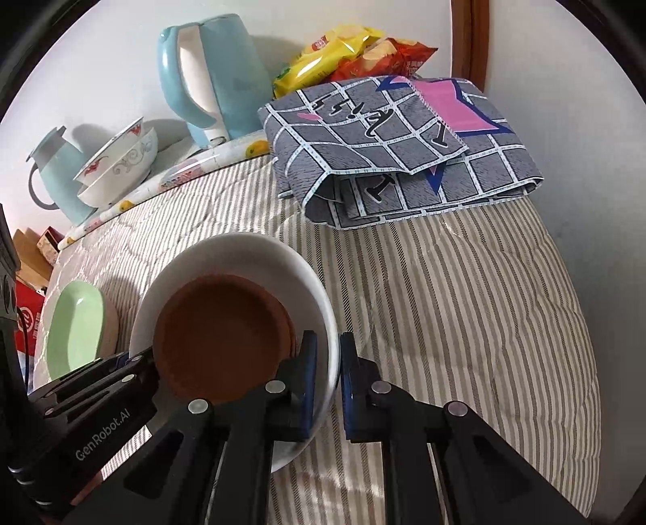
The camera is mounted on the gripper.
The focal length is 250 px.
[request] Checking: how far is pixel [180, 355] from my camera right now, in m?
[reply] 0.103 meters
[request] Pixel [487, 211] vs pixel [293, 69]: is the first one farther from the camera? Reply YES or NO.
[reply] NO
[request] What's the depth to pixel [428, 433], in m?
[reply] 0.061 meters
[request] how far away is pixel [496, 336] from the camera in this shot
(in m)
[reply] 0.146 meters
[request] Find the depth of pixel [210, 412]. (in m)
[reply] 0.062 meters
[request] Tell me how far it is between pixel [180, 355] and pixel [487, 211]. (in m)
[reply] 0.263 meters
